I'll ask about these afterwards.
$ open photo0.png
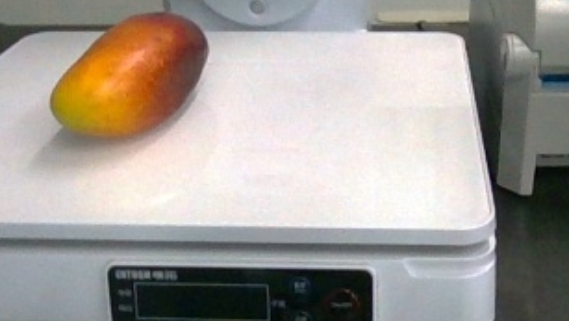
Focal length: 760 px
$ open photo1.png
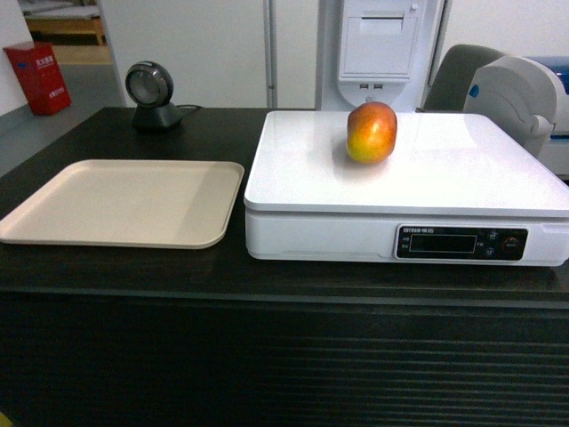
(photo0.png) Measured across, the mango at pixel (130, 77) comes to 6 cm.
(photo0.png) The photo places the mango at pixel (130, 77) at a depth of 42 cm.
